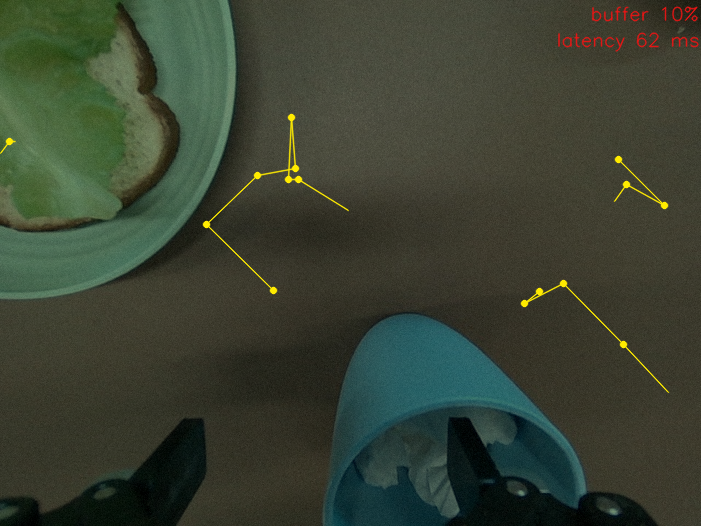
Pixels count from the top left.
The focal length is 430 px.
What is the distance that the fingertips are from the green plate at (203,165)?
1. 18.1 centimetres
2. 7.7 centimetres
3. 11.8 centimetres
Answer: 3.
